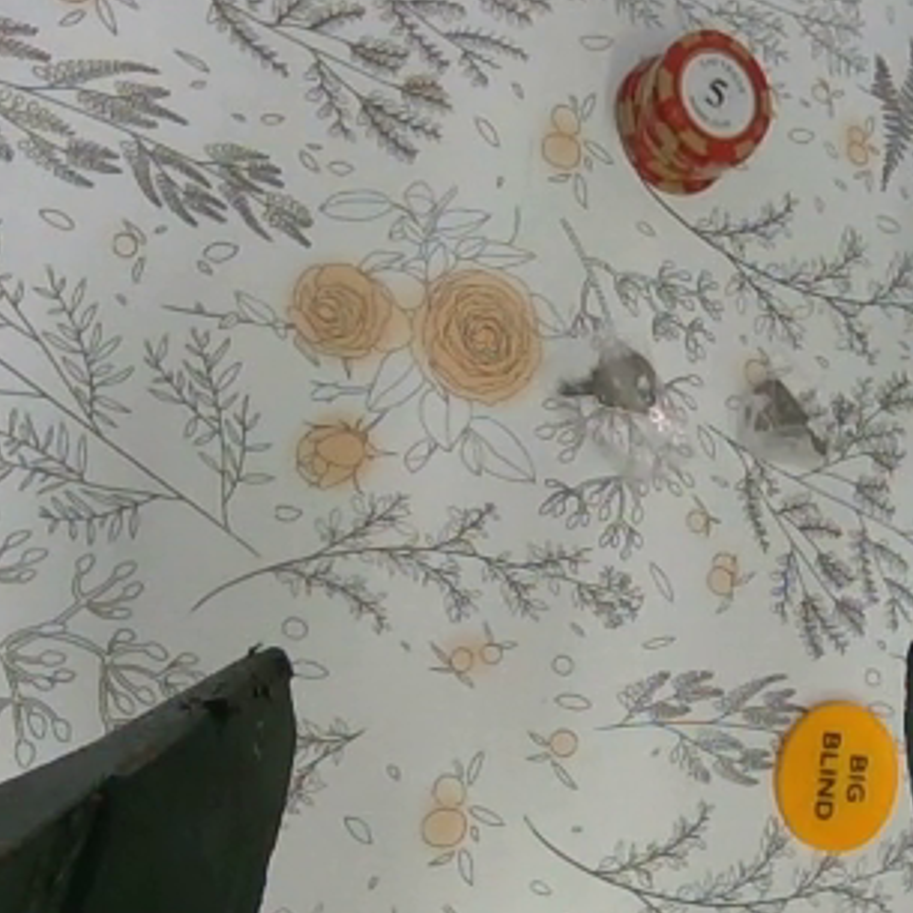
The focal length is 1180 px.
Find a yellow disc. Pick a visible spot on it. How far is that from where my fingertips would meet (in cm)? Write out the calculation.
Where the fingertips would meet: at (594, 685), depth ~ 14.9 cm
Yellow disc: at (836, 779), depth ~ 38.7 cm
Ahead = object depth - fingertip depth = 38.7 - 14.9 = 23.8 cm
Right of the fingertips ~ 7.7 cm
Down from the fingertips ~ 6.3 cm
Straight-line distance = sqrt(ahead**2 + right**2 + down**2) = sqrt(23.8**2 + 7.7**2 + 6.3**2) = 25.8 cm
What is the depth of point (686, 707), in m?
0.364
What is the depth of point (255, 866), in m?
0.132
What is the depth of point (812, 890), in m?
0.382
